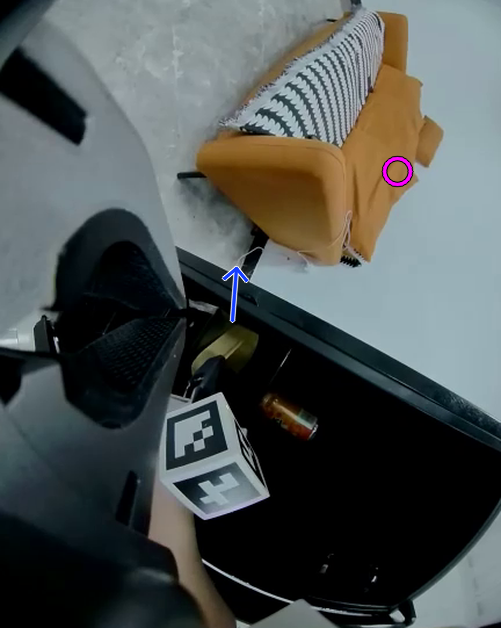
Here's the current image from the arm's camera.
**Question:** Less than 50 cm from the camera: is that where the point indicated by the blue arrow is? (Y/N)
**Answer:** N.

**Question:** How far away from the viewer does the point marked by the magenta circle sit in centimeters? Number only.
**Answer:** 45.3

